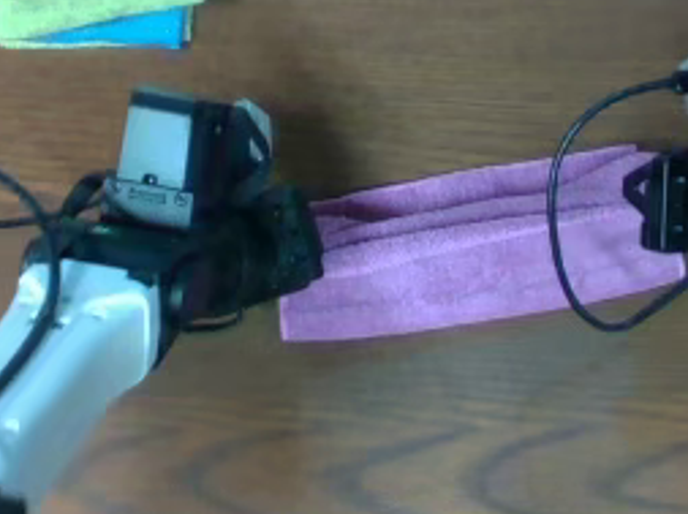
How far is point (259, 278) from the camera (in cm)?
78.2
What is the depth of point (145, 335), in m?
0.607
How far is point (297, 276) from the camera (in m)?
0.786
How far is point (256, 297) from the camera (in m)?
0.800
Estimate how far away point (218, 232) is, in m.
0.743
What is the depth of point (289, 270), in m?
0.788
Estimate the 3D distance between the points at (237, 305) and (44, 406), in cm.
29.7
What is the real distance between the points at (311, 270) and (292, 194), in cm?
5.0
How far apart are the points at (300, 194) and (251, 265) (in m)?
0.058
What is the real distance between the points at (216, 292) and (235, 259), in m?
0.023
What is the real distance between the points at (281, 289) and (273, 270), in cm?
1.3
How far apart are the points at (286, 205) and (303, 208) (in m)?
0.011
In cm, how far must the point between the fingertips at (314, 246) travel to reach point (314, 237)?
1.2
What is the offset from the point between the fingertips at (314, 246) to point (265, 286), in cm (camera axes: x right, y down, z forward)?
-2.1, 2.9, -9.6
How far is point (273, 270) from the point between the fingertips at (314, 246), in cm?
10.2
